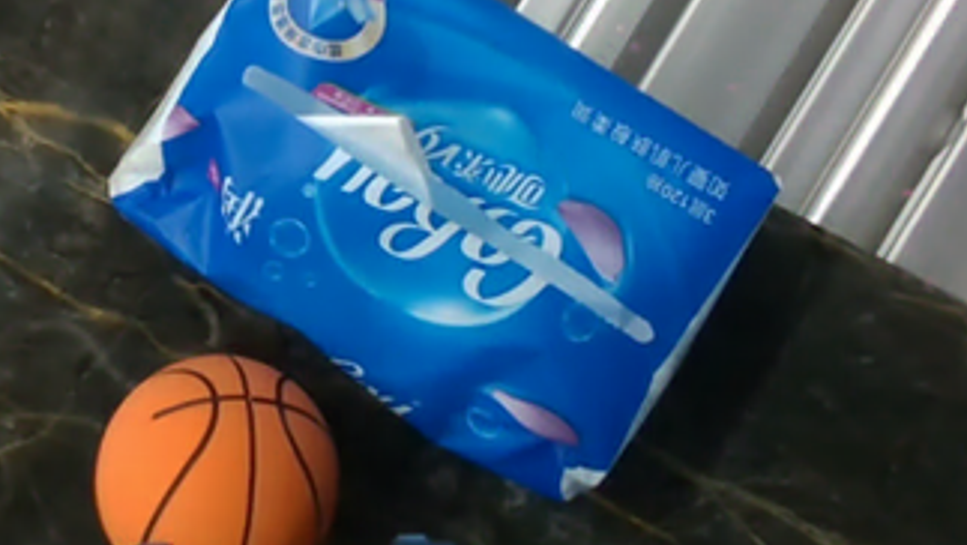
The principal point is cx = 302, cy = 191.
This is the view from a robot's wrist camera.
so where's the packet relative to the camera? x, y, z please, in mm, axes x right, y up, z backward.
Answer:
[22, 5, -313]
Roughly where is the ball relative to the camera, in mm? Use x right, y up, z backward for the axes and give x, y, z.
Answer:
[-20, -65, -312]
